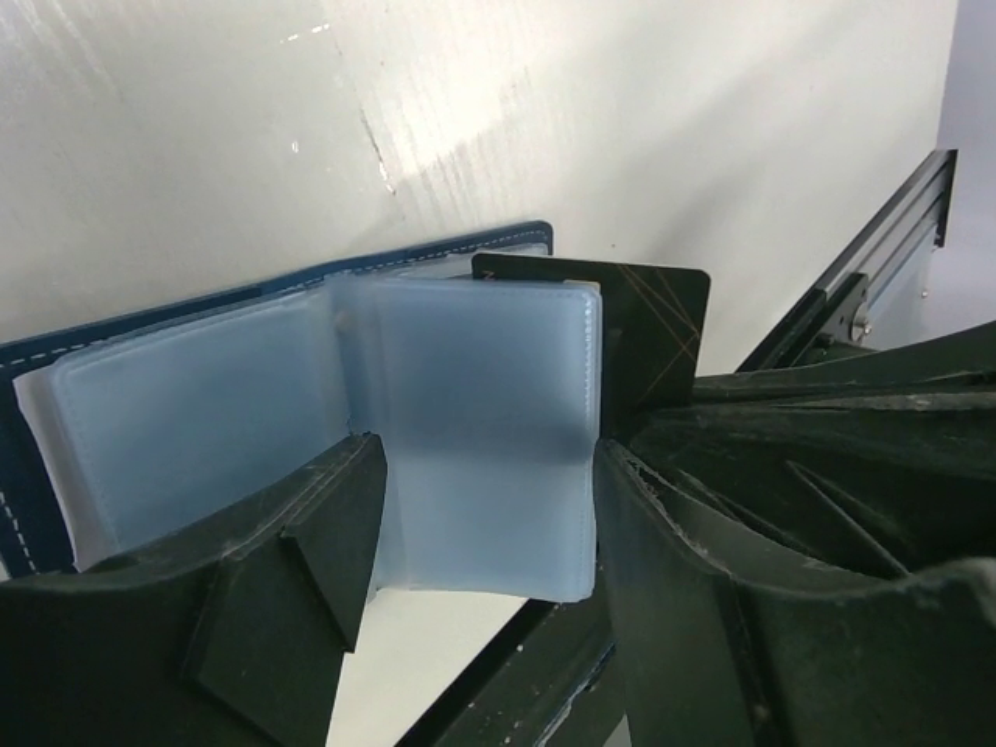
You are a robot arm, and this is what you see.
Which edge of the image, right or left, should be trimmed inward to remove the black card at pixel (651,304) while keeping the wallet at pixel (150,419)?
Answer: right
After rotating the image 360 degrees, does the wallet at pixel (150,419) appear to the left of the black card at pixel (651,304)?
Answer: yes
